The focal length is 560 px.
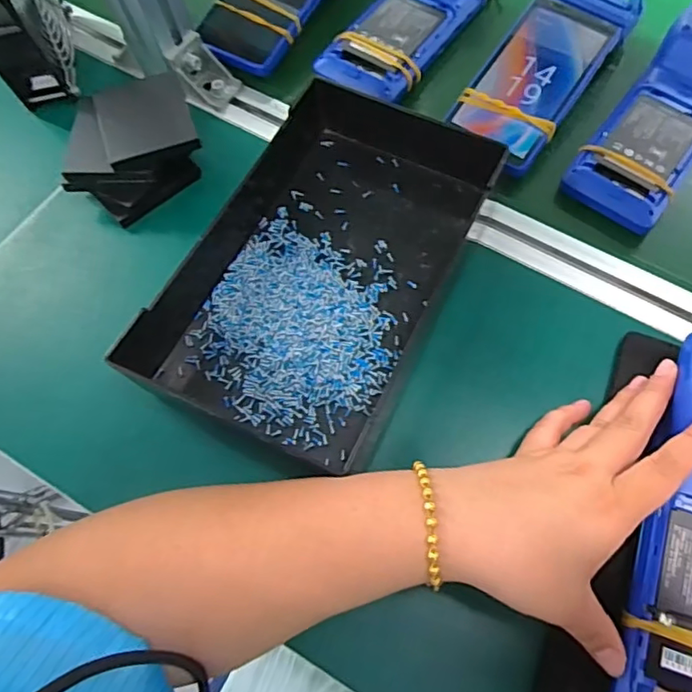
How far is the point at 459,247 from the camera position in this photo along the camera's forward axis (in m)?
0.401

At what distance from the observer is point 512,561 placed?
0.877 feet

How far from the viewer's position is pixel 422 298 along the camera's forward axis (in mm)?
399

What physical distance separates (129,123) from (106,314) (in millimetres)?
146

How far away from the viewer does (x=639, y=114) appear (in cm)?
43.2

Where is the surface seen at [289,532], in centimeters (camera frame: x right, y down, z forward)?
(-2.5, 9.0, 28.0)

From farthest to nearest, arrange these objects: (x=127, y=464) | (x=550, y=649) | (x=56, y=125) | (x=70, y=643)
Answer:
(x=56, y=125) > (x=127, y=464) > (x=550, y=649) > (x=70, y=643)

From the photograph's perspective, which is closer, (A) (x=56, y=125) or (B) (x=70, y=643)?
(B) (x=70, y=643)

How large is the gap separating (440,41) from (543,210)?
186 mm

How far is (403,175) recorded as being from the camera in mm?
442

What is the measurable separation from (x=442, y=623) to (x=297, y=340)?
7.80 inches

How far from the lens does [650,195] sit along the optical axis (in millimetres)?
403

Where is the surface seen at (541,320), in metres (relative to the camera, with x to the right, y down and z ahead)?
(0.141, -0.018, 0.386)

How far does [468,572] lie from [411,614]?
0.232ft

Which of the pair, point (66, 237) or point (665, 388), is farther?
point (66, 237)

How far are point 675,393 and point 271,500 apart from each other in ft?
0.787

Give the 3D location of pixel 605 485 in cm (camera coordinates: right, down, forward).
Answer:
(13.7, 7.3, 28.1)

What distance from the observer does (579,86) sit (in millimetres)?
441

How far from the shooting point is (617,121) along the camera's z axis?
440 mm

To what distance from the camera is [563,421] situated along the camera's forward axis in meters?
0.342

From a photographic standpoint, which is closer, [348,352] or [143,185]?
[348,352]

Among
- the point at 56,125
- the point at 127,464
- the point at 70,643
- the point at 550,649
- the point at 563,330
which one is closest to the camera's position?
the point at 70,643

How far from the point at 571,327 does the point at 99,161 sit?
36.3 centimetres
